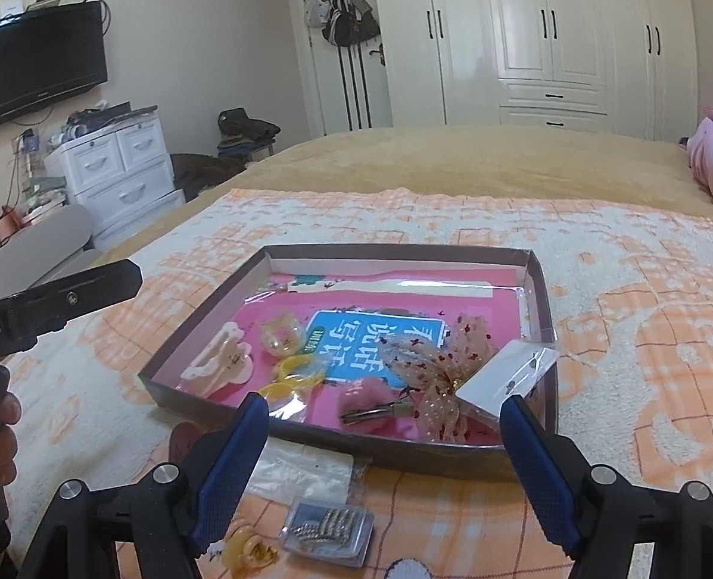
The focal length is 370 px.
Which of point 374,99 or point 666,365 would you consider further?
point 374,99

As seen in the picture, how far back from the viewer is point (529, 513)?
15.6 centimetres

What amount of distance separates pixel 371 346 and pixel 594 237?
339mm

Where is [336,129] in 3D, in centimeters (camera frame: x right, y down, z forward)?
(-20.7, -153.6, 327.9)

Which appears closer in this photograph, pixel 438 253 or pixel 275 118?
pixel 438 253

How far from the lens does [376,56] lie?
2.718 metres

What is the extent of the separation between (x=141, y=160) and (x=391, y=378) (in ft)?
5.449

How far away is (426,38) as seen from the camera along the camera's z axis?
6.985ft

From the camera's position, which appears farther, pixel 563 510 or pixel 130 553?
pixel 130 553

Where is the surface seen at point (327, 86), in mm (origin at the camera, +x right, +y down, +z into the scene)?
(-297, -1908, 3060)

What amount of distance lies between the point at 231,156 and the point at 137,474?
234.1 cm

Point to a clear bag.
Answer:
(304, 469)

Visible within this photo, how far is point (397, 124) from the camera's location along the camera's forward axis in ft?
8.383

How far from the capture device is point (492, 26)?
1.910 meters

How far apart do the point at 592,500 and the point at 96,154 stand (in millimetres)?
1709

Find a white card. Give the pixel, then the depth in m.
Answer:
(507, 379), 0.201 m

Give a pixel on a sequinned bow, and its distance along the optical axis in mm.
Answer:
(436, 373), 235 mm

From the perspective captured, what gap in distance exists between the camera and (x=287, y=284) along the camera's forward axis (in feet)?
1.363

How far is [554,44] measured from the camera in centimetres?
180.5

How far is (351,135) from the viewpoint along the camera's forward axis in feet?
4.984
